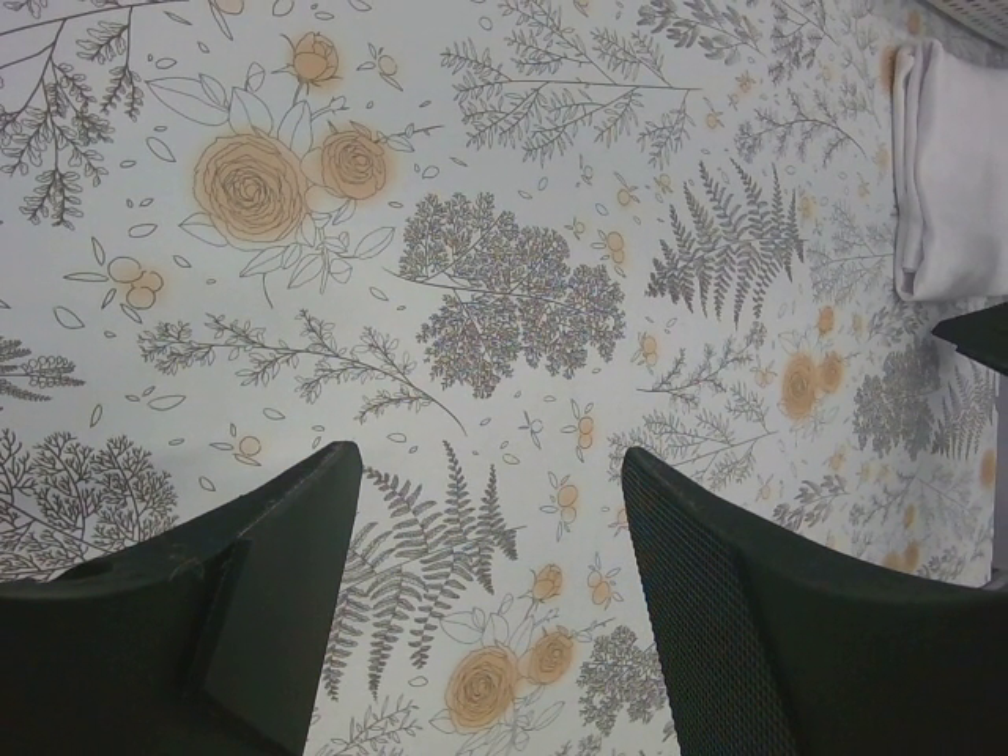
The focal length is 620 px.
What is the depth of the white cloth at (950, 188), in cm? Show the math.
Actual span: about 19.0 cm
Endpoints: (950, 55), (950, 298)
Apparent span = 298 - 55 = 243 px
Depth = focal length * actual span / apparent span = 620 * 19.0 / 243 = 48.5 cm
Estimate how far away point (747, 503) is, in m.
0.395
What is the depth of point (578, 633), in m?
0.320
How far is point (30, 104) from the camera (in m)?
0.184
